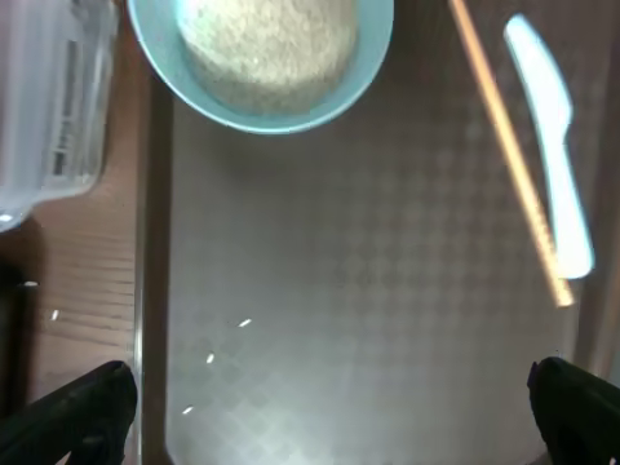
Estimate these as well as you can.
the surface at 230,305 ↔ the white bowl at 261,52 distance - 6 in
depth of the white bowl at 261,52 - 9 in
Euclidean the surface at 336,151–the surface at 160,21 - 4 in
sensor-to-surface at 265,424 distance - 10 in
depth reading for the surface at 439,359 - 11 in
